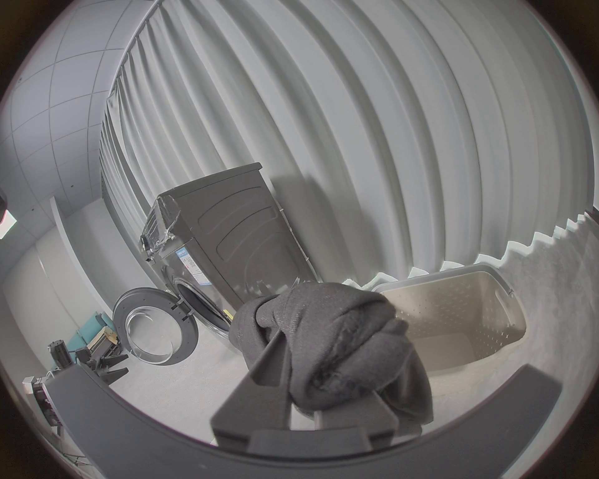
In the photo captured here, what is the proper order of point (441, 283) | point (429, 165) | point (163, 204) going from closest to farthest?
point (163, 204) → point (441, 283) → point (429, 165)

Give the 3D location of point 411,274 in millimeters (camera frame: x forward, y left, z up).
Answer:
(782, -622, -199)

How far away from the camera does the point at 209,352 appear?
3.066 feet

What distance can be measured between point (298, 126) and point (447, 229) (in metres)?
0.839

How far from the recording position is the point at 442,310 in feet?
1.311

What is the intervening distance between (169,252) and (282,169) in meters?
0.596

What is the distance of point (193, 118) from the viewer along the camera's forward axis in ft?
2.439

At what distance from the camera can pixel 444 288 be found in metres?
0.366

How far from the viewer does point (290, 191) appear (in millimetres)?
784

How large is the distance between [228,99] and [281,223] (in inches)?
26.51

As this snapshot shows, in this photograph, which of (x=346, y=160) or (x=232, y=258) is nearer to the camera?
(x=232, y=258)

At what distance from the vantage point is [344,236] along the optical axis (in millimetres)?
775

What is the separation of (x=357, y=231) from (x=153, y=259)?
0.925 meters

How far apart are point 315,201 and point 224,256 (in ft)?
1.822

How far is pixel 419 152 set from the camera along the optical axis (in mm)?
475

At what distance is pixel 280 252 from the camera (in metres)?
0.590

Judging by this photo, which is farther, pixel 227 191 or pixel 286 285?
pixel 286 285

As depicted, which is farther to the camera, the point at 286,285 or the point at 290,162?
the point at 290,162

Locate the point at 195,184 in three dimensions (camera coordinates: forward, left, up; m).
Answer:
(0.359, 0.266, 0.140)

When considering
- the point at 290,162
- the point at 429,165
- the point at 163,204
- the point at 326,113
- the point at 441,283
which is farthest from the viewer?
the point at 290,162

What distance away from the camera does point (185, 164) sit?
0.912 meters

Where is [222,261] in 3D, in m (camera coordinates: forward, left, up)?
(0.387, 0.195, -0.058)

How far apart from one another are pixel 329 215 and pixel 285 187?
254mm
